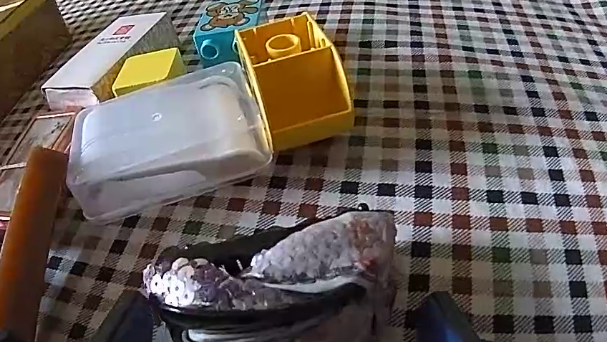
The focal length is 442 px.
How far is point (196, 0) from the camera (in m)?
0.307
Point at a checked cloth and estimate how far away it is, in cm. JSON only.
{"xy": [601, 189], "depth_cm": 13.7}
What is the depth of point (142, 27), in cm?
23.1
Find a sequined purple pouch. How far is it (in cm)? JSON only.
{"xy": [278, 317], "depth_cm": 9.5}
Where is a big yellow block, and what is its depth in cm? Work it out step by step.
Pixel: (296, 84)
Edges: (256, 93), (342, 64)
Size in pixels = √((342 - 256)² + (93 - 64)²) = 91 px
Actual size ≈ 3.3 cm
Depth = focal length × actual size / size in pixels = 442 × 3.3 / 91 = 16.0 cm
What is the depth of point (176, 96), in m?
0.178
